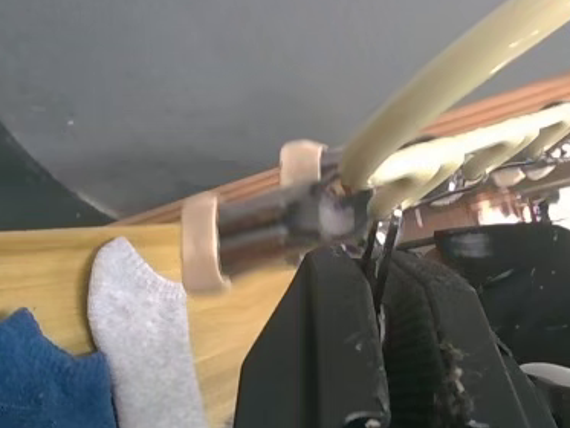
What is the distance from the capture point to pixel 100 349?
34.4cm

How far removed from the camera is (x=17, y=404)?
0.965 ft

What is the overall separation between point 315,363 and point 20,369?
272 mm

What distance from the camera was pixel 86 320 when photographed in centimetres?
34.4

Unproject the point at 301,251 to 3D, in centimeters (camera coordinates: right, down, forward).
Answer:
(0.3, 0.5, 8.7)

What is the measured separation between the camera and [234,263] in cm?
8.9

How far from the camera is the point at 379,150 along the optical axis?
0.257 ft

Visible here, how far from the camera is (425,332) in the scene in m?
0.070

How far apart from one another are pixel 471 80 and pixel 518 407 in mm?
37

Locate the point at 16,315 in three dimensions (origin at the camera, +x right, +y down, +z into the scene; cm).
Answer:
(-12.9, 4.9, 29.3)

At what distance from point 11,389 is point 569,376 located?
250mm

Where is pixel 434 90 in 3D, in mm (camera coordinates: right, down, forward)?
(18, -15, 72)

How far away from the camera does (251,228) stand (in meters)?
0.089

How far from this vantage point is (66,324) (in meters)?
0.332

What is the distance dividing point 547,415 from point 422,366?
14 mm

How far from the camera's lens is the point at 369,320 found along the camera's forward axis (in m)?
0.071
